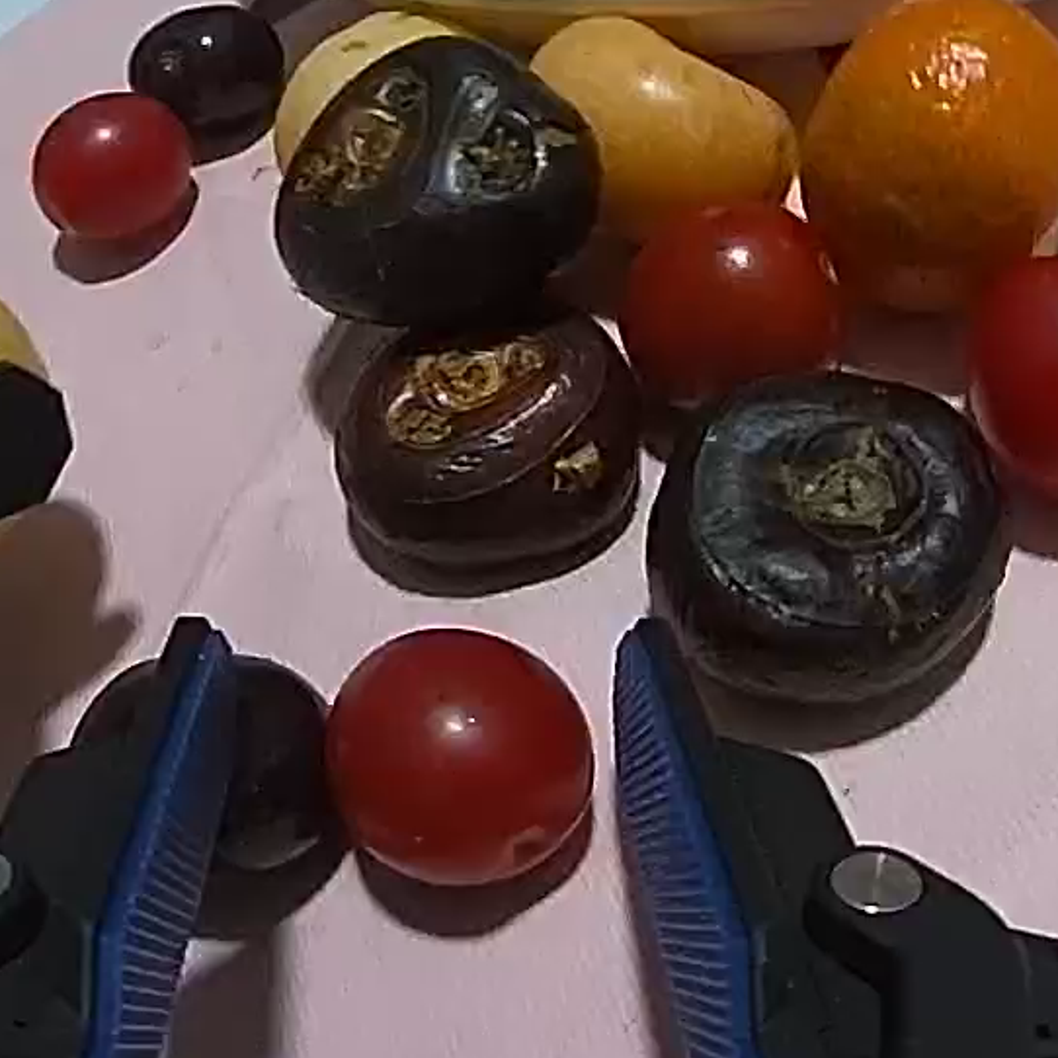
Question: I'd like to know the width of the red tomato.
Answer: 1.1in.

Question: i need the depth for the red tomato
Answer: 4.6in.

